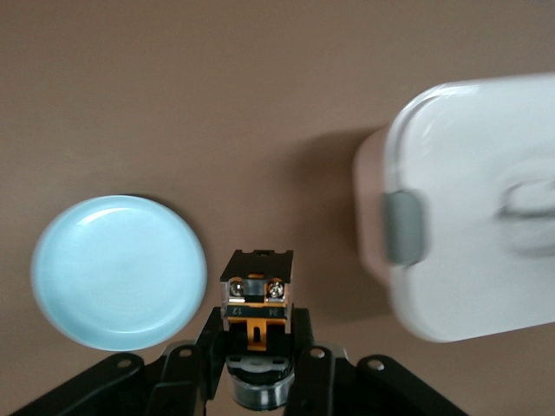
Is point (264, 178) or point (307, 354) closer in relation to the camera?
point (307, 354)

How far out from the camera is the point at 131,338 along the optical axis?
15.90 inches

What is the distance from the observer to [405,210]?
0.29m

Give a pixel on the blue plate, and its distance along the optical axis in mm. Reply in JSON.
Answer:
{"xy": [118, 270], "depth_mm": 396}

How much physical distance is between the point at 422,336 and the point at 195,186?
29.5cm

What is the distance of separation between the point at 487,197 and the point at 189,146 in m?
0.32

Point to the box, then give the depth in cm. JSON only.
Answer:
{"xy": [477, 225], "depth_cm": 30.4}

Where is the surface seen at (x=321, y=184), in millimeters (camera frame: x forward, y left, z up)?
(434, -53, 36)

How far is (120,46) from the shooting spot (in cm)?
37.7

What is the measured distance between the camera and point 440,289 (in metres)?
0.30

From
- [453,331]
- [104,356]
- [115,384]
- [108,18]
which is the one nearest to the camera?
[115,384]

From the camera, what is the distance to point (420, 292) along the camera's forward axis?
30.1cm

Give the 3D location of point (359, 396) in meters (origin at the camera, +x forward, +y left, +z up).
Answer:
(0.106, -0.025, -0.058)

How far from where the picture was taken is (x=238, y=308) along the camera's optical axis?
5.41 inches

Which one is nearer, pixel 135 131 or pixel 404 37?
pixel 135 131

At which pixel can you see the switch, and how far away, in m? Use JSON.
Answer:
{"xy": [257, 289], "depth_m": 0.137}

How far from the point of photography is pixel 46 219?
384 millimetres

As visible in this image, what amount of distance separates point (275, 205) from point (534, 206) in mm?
270

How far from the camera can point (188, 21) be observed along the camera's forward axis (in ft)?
1.27

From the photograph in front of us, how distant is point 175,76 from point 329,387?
0.39 m
